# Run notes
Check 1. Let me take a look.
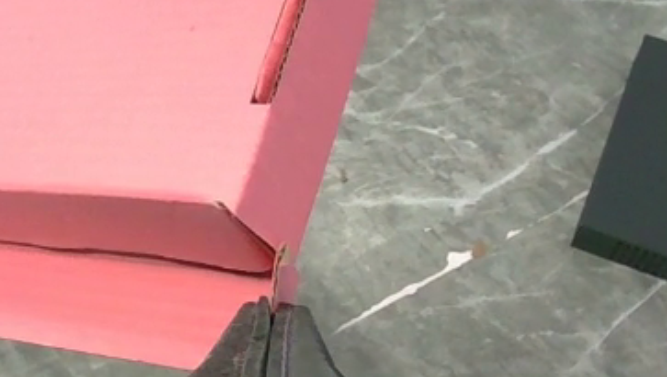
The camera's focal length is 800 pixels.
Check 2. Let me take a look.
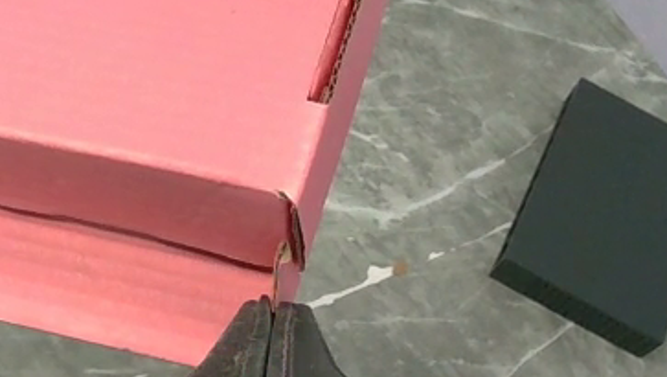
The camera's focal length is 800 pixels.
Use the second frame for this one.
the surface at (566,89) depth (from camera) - 56.7 centimetres
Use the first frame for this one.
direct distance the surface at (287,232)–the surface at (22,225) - 6.3 centimetres
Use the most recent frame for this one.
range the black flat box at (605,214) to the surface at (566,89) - 12.0 centimetres
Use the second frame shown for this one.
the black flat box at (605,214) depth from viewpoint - 48.2 centimetres
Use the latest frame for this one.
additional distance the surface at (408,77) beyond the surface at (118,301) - 38.2 centimetres
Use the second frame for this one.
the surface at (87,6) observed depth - 15.9 centimetres
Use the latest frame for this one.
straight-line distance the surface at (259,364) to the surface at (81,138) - 6.0 centimetres
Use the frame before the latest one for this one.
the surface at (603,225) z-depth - 45.6 centimetres
